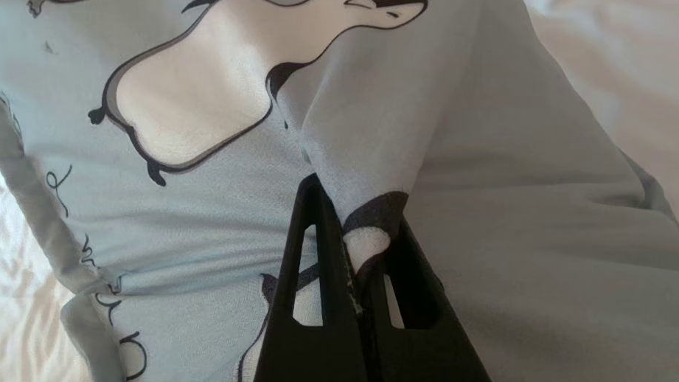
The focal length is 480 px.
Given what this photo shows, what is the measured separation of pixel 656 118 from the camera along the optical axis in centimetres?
42.4

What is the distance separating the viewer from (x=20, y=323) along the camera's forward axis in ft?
1.96

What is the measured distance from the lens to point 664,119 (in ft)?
1.38

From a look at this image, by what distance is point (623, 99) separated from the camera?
436mm

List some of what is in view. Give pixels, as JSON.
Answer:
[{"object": "penguin pillow", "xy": [501, 120]}]

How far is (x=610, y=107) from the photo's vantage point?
0.44 metres

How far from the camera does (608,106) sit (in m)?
0.44

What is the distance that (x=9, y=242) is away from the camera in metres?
0.63
